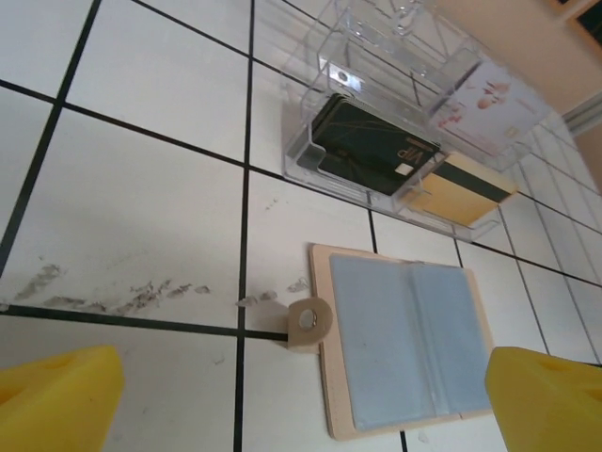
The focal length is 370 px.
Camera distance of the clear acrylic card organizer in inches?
16.6 inches
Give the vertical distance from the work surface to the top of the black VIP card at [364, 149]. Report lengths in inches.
2.1 inches
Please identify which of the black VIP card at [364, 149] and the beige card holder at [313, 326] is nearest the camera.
The beige card holder
